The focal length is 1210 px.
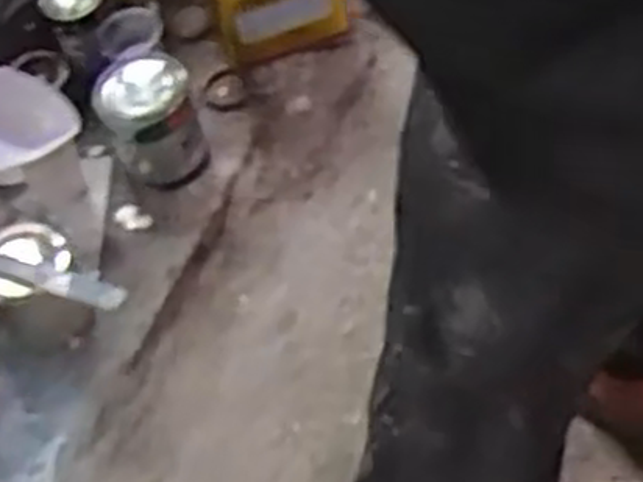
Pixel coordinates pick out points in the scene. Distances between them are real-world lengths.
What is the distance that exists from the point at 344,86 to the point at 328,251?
0.695 ft

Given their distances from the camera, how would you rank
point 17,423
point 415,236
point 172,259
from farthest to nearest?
point 172,259, point 17,423, point 415,236

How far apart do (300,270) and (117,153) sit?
0.238 meters

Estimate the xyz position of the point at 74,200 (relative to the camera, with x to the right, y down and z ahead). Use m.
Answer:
(-0.271, -0.045, 1.314)

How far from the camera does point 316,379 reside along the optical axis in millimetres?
1292

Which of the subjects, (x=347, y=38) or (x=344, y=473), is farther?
(x=347, y=38)

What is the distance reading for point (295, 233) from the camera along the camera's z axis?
1354 millimetres

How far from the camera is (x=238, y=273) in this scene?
132.1cm

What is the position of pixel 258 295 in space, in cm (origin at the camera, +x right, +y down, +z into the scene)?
(-6.9, 6.0, 131.6)

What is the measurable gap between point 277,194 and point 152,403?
0.922 ft

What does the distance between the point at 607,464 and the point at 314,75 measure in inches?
21.68

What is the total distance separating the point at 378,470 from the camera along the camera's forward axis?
1.046 meters

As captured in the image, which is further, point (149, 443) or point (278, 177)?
point (278, 177)

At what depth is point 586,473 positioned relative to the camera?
1213 mm

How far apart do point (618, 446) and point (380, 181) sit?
402 millimetres

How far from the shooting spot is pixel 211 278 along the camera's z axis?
1.312 m

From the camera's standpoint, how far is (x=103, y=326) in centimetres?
126.9

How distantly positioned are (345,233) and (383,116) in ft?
0.526

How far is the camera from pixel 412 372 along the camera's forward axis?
0.967 metres

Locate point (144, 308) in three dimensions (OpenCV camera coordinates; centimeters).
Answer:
(-19.0, 7.2, 128.7)

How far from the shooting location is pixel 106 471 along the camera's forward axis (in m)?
1.210

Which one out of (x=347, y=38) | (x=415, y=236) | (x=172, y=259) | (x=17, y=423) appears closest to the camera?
(x=415, y=236)

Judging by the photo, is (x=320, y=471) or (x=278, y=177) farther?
(x=278, y=177)
